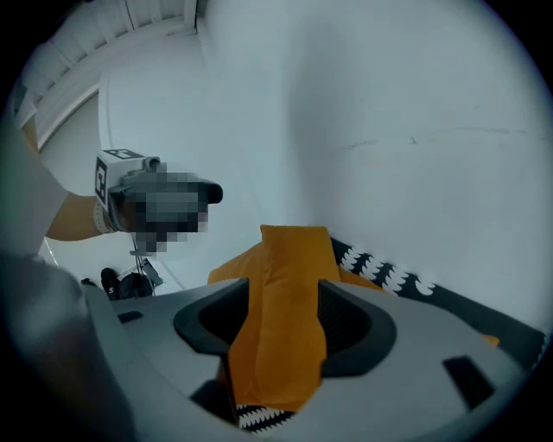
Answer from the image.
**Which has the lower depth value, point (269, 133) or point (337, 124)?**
point (337, 124)

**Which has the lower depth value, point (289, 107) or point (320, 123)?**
point (320, 123)

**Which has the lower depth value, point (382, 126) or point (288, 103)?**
point (382, 126)

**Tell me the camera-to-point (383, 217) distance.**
around 24.9 cm

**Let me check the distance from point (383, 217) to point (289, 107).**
around 40.7 cm

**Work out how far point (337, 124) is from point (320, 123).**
around 5.0 cm

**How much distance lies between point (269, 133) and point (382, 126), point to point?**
around 42.7 cm

